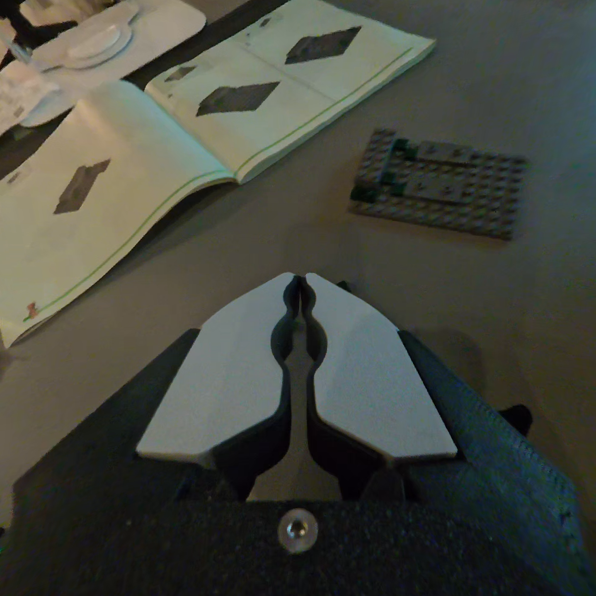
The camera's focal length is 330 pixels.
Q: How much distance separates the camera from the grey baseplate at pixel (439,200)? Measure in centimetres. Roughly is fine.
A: Depth: 20 centimetres.
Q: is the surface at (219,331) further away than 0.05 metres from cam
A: Yes
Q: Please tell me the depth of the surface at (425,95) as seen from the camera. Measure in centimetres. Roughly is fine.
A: Looks like 25 centimetres.
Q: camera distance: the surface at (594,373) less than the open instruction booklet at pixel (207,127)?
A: Yes
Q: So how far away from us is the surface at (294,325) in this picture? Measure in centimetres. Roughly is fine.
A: The depth is 19 centimetres.
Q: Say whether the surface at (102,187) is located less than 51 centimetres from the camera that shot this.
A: Yes
